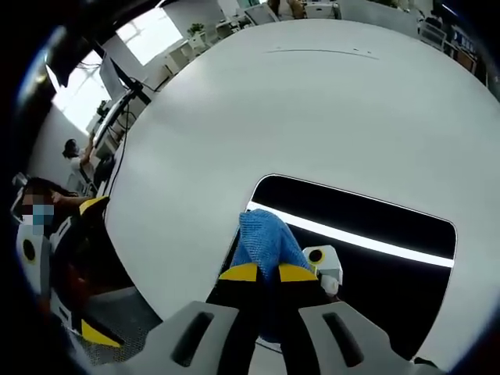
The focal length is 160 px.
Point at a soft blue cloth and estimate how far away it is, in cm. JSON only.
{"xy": [268, 244], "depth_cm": 10.5}
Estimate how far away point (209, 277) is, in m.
0.15
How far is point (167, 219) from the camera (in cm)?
19.9
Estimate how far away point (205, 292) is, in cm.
14.3
